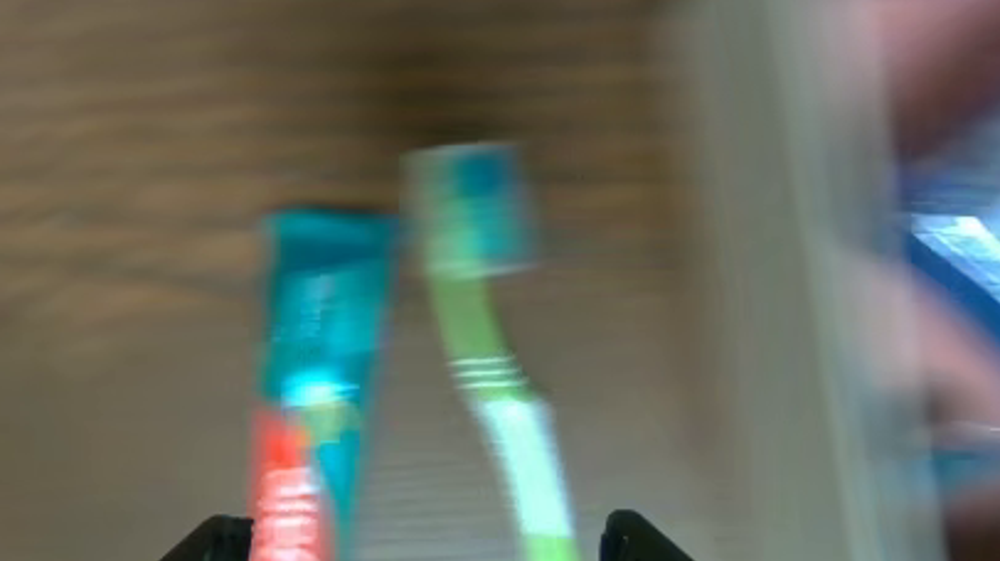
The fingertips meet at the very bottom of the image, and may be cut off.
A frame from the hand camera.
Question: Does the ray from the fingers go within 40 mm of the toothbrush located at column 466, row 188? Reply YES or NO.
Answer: YES

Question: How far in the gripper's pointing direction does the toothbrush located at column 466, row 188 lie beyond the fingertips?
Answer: Approx. 143 mm

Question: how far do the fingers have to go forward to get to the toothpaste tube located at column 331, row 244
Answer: Approx. 142 mm

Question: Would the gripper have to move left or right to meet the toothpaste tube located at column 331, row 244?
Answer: Left

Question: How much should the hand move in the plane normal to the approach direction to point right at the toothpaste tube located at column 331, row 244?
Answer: 21 mm to the left, then 22 mm down

